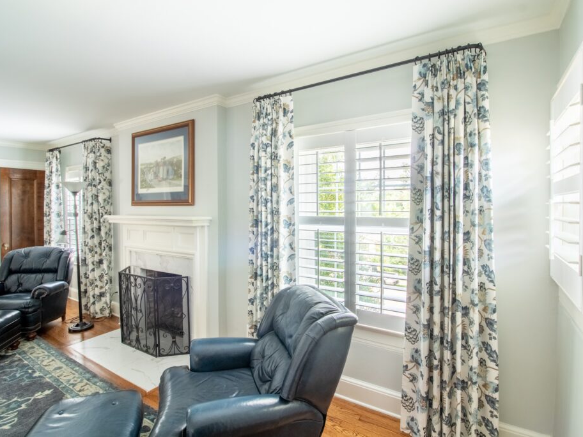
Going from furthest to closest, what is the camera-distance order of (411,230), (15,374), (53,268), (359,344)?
(53,268), (15,374), (359,344), (411,230)

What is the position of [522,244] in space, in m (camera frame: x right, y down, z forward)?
(1.41, 0.16, 1.69)

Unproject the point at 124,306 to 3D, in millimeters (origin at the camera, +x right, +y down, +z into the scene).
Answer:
(-1859, 993, 3324)

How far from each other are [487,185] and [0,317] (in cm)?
446

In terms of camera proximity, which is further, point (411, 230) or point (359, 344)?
point (359, 344)

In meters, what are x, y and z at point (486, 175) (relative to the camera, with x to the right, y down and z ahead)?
(1.17, -0.26, 1.67)

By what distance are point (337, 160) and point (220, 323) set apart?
2.01 meters

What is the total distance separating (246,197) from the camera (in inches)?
115

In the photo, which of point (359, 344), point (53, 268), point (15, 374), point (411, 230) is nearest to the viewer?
point (411, 230)

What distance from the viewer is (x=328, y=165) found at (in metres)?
2.38

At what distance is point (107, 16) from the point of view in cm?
172

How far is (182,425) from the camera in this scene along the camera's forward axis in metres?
1.38

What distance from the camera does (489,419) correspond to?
1630 millimetres

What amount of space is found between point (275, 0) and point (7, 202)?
18.7 feet

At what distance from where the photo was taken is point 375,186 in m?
2.17

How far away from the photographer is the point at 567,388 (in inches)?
54.3

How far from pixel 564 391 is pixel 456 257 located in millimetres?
833

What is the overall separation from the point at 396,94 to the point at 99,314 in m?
4.61

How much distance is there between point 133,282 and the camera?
10.7ft

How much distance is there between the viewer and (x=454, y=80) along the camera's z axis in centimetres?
173

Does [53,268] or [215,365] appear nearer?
[215,365]

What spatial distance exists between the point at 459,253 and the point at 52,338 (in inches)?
173

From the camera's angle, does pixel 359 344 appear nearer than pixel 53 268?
Yes
